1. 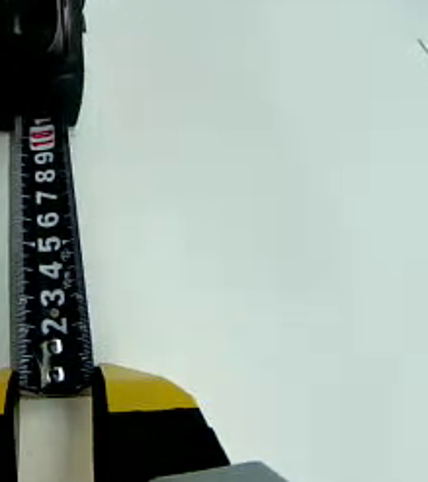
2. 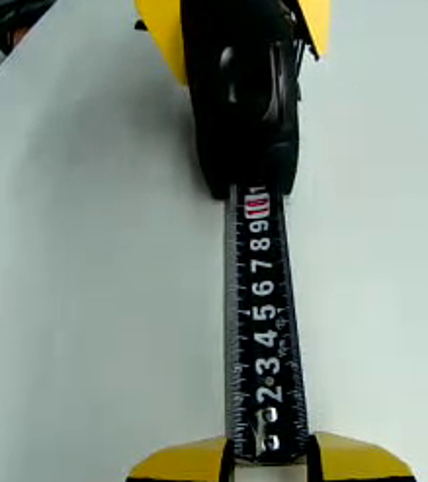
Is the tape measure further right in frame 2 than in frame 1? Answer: Yes.
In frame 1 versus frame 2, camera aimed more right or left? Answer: Right.
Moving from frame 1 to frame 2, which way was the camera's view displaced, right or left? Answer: Left.
